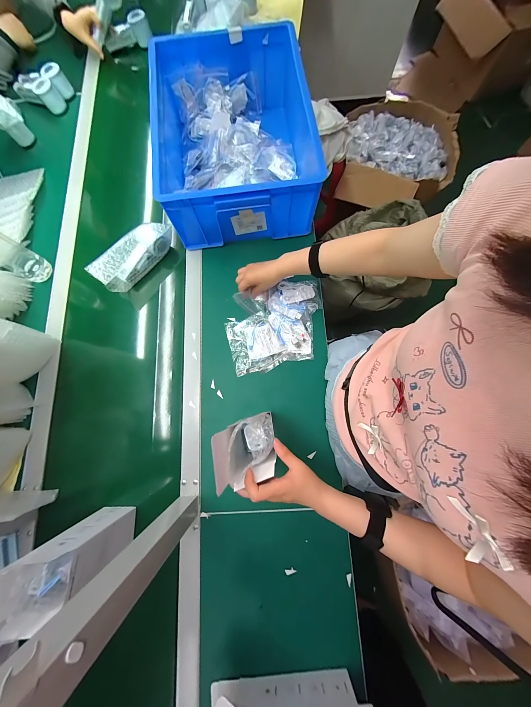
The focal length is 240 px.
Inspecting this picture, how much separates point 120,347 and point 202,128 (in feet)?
2.790

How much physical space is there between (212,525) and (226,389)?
0.274 meters

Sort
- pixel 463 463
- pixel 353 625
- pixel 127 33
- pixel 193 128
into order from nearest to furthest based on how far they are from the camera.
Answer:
pixel 463 463
pixel 353 625
pixel 193 128
pixel 127 33

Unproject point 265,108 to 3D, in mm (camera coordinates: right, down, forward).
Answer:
(0, -712, 688)

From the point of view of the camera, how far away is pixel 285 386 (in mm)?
533

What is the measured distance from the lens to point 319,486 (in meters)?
0.345

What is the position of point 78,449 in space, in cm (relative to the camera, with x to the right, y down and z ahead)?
(-52.2, 26.7, 66.1)

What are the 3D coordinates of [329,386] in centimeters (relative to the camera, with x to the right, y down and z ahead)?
(12.4, 6.4, 46.2)

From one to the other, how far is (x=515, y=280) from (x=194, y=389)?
0.526 metres

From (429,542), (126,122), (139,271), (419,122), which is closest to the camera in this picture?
(429,542)

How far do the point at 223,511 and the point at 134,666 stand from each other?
1.462 m

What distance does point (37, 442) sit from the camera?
528mm

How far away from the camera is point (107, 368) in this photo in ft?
2.497

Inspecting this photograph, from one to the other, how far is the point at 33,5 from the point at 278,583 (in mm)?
1689

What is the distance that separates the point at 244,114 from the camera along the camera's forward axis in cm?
69.0

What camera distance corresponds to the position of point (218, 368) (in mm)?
551

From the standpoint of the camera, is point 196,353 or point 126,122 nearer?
point 196,353

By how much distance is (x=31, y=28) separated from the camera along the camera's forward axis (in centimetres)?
77.8

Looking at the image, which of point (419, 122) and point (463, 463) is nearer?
point (463, 463)

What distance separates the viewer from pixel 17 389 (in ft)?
1.708

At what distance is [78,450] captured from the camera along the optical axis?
0.661 m

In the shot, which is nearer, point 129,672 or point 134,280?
point 134,280

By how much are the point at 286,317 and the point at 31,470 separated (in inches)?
25.62
